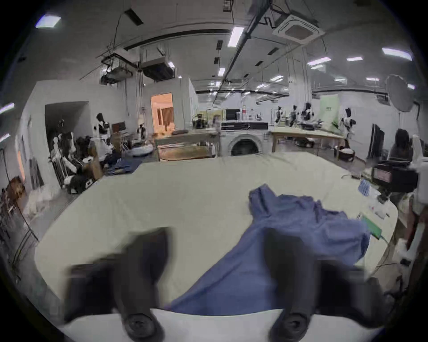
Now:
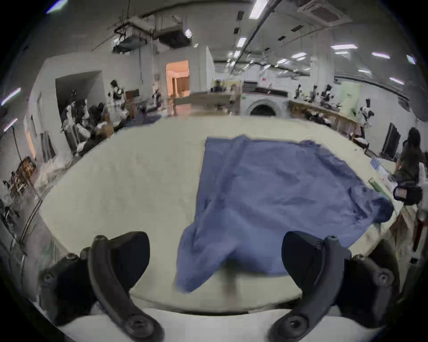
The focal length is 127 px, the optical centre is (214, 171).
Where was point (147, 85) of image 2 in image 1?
[133, 118]
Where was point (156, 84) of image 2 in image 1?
[141, 118]
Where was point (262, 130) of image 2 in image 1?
[241, 181]
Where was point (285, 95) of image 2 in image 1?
[266, 126]
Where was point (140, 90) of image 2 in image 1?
[126, 122]
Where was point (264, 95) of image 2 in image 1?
[244, 130]
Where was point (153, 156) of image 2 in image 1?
[129, 228]
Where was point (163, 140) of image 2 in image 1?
[139, 202]
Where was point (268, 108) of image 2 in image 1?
[249, 141]
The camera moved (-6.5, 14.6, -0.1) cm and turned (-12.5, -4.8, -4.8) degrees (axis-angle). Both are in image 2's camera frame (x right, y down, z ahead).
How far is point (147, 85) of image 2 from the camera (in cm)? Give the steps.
Match in image 1: (133, 118)
Lens distortion: too large to triangulate
Depth by eye ≈ 433.3 cm
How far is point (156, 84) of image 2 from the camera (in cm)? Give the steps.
Match in image 1: (141, 118)
Lens distortion: too large to triangulate
Depth by eye ≈ 462.1 cm
